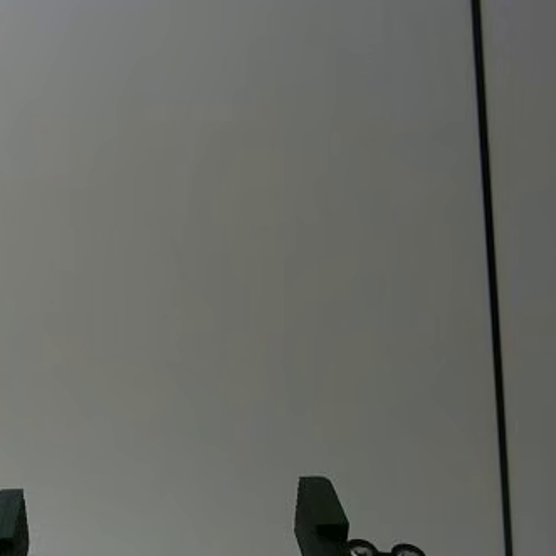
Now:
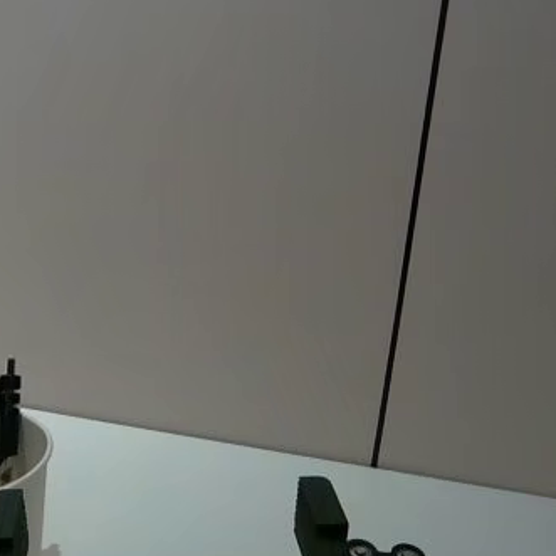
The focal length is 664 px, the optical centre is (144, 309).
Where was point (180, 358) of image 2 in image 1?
[261, 530]
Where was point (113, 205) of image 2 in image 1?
[165, 373]
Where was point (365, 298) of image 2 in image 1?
[459, 462]
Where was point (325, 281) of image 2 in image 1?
[407, 444]
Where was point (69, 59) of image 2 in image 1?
[100, 233]
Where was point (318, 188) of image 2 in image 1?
[378, 341]
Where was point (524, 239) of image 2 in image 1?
out of view
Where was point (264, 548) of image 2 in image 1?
out of view
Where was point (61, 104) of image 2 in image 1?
[100, 278]
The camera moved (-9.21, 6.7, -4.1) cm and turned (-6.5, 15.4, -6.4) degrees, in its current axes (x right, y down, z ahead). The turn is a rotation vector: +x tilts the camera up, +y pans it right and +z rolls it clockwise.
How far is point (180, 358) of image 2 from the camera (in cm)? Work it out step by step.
Match in image 1: (261, 530)
Lens distortion: small
Without the rotation = (261, 530) rotated by (6.5, -15.4, 6.4) degrees = (60, 449)
Parallax in x = 60 - 180 = -120 px
Pixels from centre = 60 - 144 = -84 px
Depth = (focal length * move right - pixels from centre * move ahead) / parallax = (664 * (-9.21) - (-84) * (-4.1)) / (-120) = (-6115.44 - 344.4) / (-120) = -6459.84 / (-120) = 53.8 cm
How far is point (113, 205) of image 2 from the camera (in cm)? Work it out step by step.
Match in image 1: (165, 373)
Lens distortion: small
Without the rotation = (165, 373) rotated by (6.5, -15.4, 6.4) degrees = (-19, 290)
Parallax in x = -19 - 113 = -132 px
Pixels from centre = -19 - 144 = -163 px
Depth = (focal length * move right - pixels from centre * move ahead) / parallax = (664 * (-9.21) - (-163) * (-4.1)) / (-132) = (-6115.44 - 668.3) / (-132) = -6783.74 / (-132) = 51.4 cm
